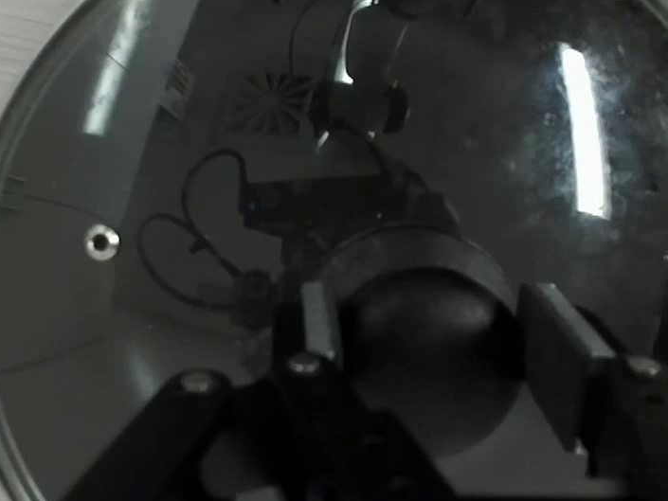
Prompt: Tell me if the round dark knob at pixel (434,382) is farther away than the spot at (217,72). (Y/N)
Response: N

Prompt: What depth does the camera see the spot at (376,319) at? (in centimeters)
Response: 16.6 cm

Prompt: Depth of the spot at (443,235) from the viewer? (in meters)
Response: 0.186 m

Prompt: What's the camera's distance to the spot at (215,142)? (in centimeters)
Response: 21.4 cm

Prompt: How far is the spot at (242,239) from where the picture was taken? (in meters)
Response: 0.217 m

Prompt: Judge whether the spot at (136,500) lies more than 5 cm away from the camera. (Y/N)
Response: Y

